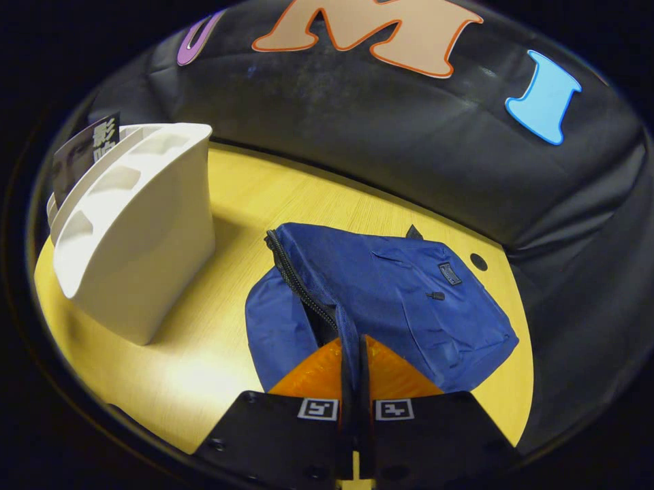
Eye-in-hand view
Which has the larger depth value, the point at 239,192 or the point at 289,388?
the point at 239,192

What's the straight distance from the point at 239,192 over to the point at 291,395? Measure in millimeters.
408mm

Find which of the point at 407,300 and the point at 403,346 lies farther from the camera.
the point at 407,300

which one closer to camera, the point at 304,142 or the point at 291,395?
the point at 291,395

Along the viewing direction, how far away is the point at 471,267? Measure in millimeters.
401mm

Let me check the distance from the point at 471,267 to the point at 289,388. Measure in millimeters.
466mm

